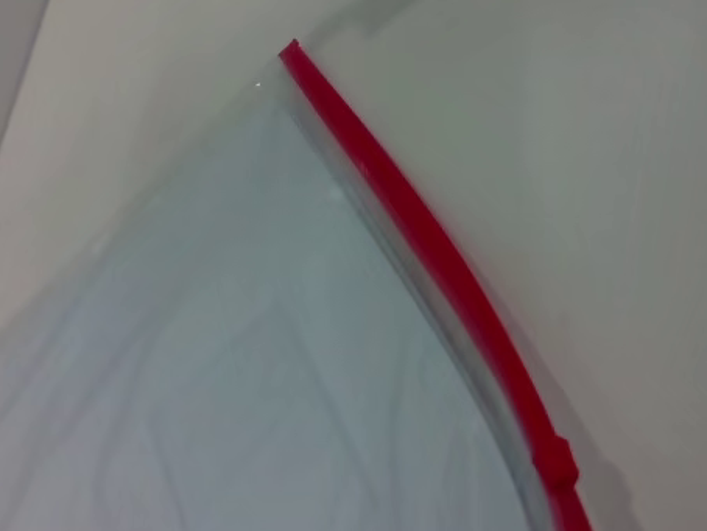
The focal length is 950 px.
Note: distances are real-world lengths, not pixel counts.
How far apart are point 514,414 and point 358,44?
163 millimetres

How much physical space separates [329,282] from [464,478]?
0.289ft

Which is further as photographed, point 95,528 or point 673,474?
point 95,528

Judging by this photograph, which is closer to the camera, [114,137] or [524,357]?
[524,357]

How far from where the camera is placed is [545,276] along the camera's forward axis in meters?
0.26

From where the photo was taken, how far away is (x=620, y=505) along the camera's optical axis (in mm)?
228

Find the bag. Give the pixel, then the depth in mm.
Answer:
(207, 422), 330 mm

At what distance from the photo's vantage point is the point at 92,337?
0.40m

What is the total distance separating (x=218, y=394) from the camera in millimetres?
332

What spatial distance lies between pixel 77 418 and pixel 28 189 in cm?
15.7

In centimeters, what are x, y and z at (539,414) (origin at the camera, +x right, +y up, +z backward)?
(4.8, -3.9, -24.9)

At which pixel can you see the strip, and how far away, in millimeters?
(564,461), 240 millimeters

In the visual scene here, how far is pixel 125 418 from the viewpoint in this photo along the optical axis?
36.1 cm

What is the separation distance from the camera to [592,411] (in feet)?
0.79

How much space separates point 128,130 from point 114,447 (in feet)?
0.53

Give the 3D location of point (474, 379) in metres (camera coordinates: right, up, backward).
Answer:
(0.034, -0.032, -0.269)

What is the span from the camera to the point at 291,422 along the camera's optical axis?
0.30m

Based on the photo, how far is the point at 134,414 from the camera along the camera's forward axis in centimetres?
35.8

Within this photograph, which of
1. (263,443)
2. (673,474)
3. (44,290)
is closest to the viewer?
(673,474)
